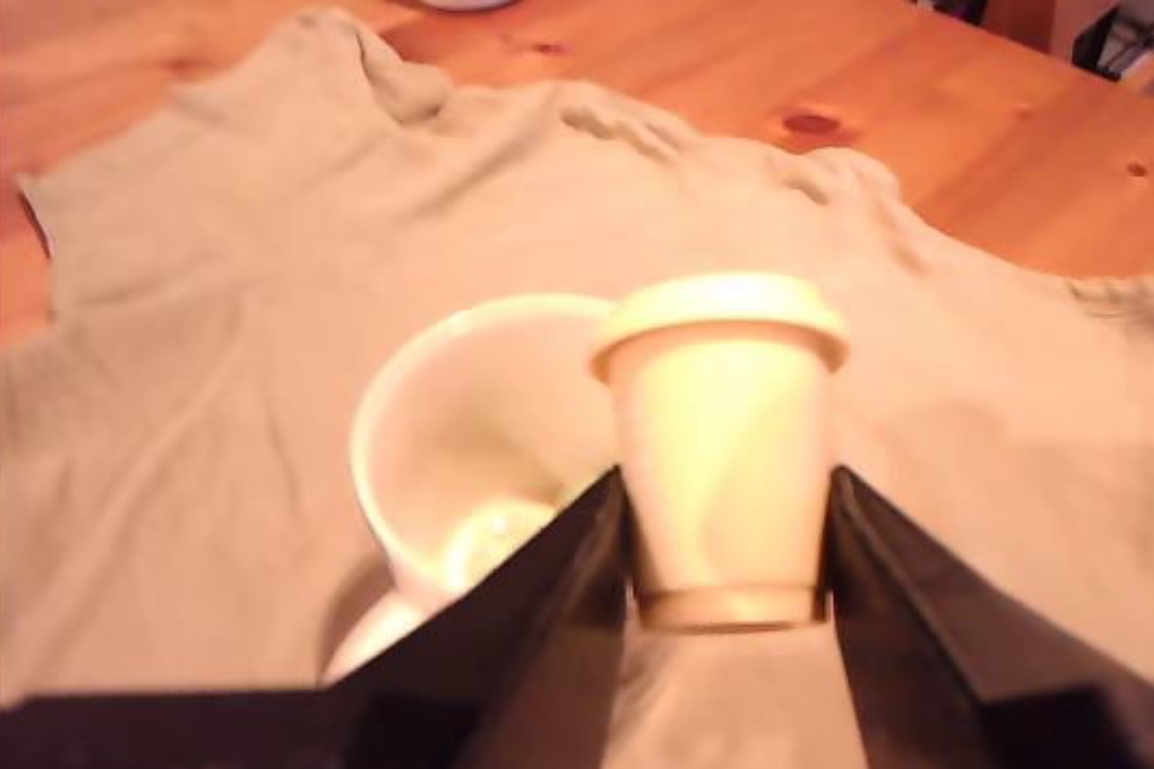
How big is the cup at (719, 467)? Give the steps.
True size ≈ 4.1 cm
Endpoints: (719, 276), (719, 627)
Size in the image = 627 − 276 = 351 px
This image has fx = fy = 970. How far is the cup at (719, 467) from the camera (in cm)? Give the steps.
Depth = focal length × true size / size in the image = 970 × 4.1 / 351 = 11.3 cm
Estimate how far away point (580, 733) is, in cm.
9.7
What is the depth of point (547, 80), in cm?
47.2
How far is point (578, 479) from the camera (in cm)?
27.7
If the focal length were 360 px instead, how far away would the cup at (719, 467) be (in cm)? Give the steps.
Depth = focal length × true size / size in the image = 360 × 4.1 / 351 = 4.2 cm
